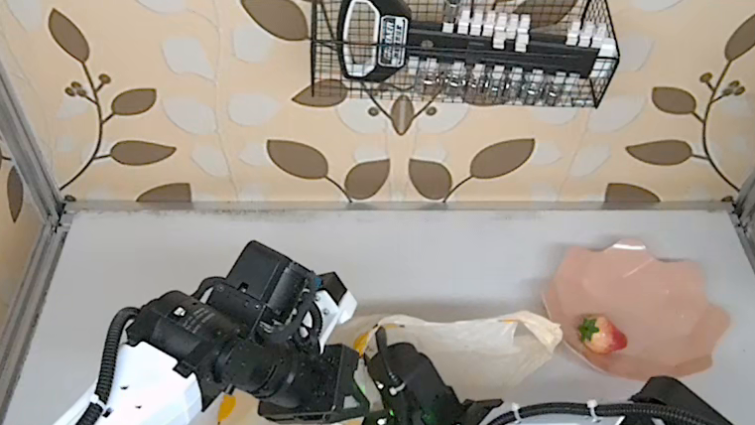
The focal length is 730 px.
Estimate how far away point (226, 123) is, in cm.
113.6
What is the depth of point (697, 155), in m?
1.183
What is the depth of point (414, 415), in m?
0.748
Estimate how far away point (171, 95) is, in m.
1.096
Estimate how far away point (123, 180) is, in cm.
122.2
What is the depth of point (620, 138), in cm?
115.4
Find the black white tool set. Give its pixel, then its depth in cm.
(440, 53), 85.4 cm
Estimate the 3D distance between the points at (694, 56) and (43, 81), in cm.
94.9
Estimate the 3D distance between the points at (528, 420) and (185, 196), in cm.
80.2
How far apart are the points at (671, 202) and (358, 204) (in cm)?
53.6
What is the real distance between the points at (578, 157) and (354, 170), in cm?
36.4
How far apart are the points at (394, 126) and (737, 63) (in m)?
0.502
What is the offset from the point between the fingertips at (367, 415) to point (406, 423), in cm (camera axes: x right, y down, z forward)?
4.0, 0.8, 0.1
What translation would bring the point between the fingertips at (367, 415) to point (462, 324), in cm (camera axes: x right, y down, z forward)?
10.9, -8.9, 7.9
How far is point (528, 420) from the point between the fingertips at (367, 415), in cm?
16.9
